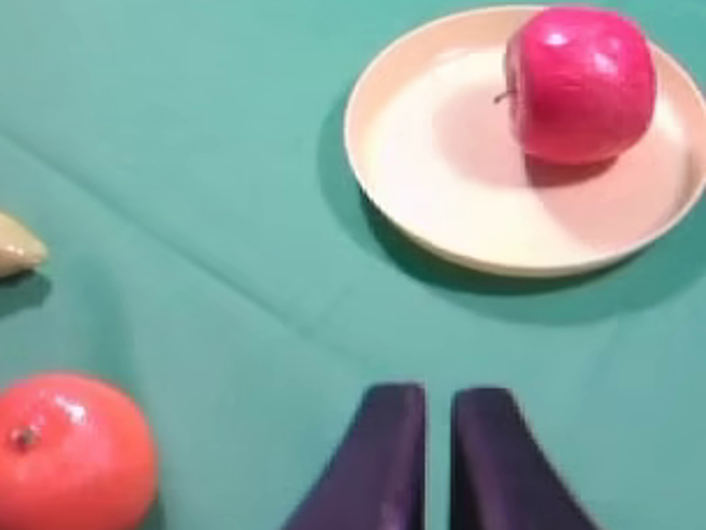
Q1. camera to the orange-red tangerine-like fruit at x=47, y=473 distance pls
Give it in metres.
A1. 0.427 metres

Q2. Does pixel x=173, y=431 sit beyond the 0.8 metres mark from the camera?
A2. No

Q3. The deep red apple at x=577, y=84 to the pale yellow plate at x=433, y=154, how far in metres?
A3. 0.096 metres

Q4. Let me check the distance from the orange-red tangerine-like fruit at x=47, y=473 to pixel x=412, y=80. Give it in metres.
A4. 0.289 metres

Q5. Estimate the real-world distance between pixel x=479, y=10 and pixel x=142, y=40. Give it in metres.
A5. 0.193 metres

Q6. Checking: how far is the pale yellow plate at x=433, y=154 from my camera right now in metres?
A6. 0.581 metres

